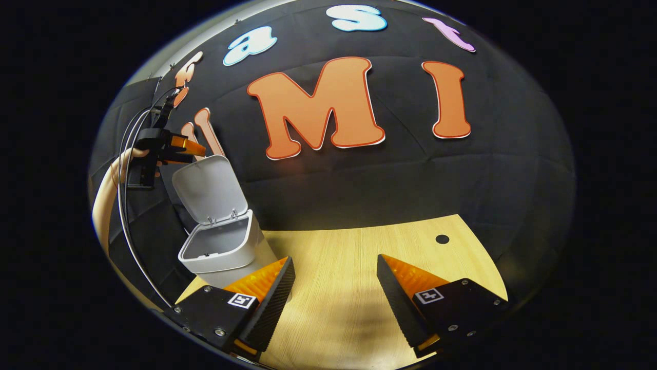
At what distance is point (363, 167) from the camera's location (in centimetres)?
53.3

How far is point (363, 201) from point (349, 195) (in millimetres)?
59

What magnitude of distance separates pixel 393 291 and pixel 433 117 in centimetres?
53.0

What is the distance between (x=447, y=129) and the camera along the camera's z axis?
15.92 inches

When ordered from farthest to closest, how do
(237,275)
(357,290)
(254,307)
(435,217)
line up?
(435,217)
(357,290)
(237,275)
(254,307)

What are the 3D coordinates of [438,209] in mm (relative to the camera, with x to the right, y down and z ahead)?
(452, 98, 584)

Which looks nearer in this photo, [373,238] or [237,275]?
[237,275]

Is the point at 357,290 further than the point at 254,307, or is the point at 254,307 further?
the point at 357,290

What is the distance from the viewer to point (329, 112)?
44.5 cm

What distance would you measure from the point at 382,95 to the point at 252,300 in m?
0.536

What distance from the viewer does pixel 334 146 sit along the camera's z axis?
0.506 m

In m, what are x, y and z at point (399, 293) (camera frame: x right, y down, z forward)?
(0.045, 0.077, 0.080)

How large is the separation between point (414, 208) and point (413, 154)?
9.95 inches

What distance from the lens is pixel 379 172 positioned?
536 mm

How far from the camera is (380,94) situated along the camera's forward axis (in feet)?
1.284

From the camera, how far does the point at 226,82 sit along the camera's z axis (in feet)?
1.307

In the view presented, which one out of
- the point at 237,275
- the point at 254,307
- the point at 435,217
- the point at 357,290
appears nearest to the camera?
the point at 254,307

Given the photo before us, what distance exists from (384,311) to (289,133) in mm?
660

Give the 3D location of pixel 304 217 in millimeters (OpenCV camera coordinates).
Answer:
(-109, 137, 692)

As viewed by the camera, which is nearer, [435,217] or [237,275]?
[237,275]

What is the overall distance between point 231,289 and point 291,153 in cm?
51.1

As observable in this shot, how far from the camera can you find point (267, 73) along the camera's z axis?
38.4 centimetres

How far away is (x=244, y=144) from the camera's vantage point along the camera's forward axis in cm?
53.8
